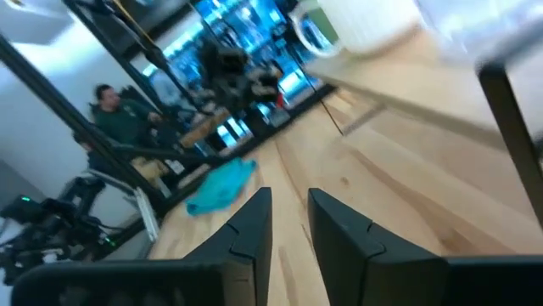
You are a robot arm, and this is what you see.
**Question:** Is point <338, 73> nearer to the camera than point <61, 168>, or the other way round?
**Answer:** point <338, 73>

**Question:** What depth does the camera see point <48, 155> at, in feet? No need to be exact. Leave out the unit.
**Answer:** 11

**Question:** Depth reading at point <77, 58>, in feet? No need to be exact. Leave out the unit.
**Answer:** 11

**Question:** Tell me the distance between the camera and point <32, 113>. (in feet) No need to be exact. Leave out the unit.
**Answer:** 11

